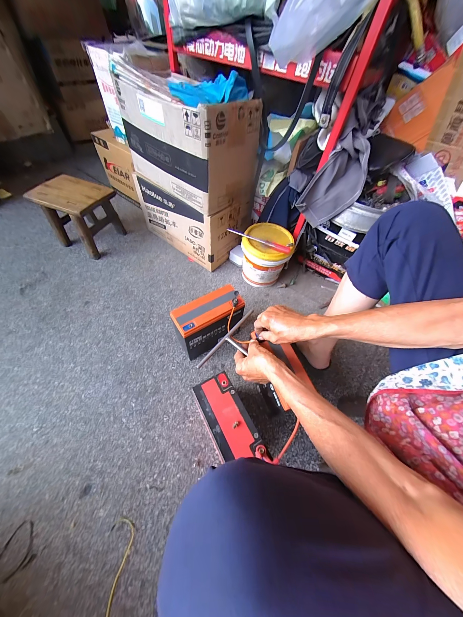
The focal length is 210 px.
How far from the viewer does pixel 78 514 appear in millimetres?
426

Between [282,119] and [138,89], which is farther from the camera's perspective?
[282,119]

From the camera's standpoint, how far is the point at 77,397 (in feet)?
1.805

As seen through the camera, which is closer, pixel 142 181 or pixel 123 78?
pixel 123 78

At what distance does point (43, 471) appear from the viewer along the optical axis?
0.461 metres

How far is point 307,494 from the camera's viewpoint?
158 millimetres

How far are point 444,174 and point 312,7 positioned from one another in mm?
569

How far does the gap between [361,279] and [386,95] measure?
0.586m

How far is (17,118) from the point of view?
1.065 metres

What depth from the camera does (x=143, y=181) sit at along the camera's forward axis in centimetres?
76.8

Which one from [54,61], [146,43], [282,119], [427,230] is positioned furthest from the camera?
[54,61]

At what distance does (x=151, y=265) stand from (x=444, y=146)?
96.6 centimetres

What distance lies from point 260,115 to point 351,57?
0.721 ft

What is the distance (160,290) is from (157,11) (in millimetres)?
981

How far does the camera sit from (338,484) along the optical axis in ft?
0.692

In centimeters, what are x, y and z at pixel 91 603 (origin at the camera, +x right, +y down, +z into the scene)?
(-24.4, 51.3, 36.2)

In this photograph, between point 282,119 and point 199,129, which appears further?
point 282,119

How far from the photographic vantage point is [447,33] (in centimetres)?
48.2

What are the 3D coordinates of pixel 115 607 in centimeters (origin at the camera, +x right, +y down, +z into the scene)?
(-20.3, 52.3, 36.4)

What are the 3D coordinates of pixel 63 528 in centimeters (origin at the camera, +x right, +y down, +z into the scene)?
(-33.4, 43.7, 41.3)

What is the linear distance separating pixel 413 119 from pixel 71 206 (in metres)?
1.075

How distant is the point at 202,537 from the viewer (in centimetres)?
12.4

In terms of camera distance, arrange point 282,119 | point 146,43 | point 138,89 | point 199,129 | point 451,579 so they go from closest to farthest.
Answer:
point 451,579, point 199,129, point 138,89, point 282,119, point 146,43
